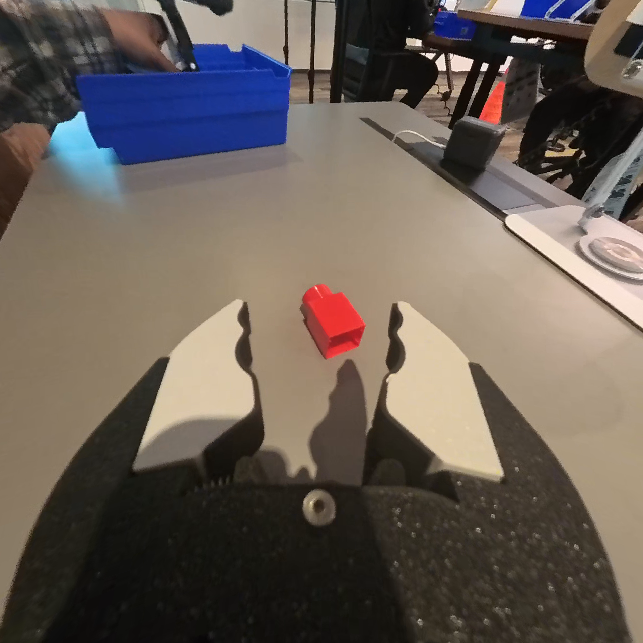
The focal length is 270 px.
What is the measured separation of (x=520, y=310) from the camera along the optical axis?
0.875 ft

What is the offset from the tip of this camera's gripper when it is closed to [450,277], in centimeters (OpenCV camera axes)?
(13.9, -3.9, 14.8)

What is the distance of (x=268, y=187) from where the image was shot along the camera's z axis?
38.7cm

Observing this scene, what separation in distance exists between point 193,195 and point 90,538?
15.70 inches

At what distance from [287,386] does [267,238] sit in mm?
185

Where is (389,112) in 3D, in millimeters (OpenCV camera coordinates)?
(164, -504, 652)

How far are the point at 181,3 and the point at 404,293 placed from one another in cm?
501.5

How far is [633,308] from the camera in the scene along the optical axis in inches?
10.72

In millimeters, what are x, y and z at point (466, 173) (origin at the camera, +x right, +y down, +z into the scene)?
(248, -254, 463)

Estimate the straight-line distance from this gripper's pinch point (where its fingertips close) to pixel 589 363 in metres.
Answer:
0.252

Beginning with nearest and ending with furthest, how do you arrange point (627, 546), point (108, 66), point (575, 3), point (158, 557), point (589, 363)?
1. point (158, 557)
2. point (627, 546)
3. point (589, 363)
4. point (108, 66)
5. point (575, 3)

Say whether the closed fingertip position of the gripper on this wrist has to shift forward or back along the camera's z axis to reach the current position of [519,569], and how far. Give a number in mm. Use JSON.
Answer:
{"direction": "back", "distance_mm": 101}

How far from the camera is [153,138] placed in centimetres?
38.8

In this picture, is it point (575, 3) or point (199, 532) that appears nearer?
point (199, 532)

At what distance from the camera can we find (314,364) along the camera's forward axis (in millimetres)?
215

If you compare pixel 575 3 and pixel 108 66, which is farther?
pixel 575 3

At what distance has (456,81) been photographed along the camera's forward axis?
449.1 centimetres

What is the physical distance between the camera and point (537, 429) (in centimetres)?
19.3

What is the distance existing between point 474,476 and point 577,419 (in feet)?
0.702

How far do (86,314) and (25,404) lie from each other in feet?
0.257

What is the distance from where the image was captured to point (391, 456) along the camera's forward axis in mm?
73

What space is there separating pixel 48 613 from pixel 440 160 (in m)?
0.616

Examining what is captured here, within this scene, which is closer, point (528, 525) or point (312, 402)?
point (528, 525)

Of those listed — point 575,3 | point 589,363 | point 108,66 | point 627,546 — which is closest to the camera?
point 627,546

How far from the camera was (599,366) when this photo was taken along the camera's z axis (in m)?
0.231

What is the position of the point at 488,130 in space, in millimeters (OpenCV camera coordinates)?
(265, -304, 429)

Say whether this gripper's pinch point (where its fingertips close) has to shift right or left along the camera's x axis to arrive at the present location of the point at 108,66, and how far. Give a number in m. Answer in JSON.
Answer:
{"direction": "left", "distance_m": 0.288}
